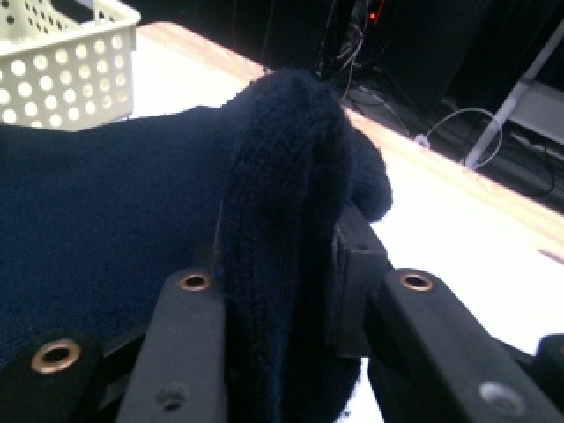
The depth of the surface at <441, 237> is 1.0 ft.
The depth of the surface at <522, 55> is 4.3 ft.
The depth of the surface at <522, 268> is 0.9 ft.
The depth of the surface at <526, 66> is 4.3 ft.
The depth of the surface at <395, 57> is 5.7 ft.
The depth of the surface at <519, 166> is 5.5 ft.
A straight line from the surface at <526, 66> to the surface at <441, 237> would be 4.4 ft long.
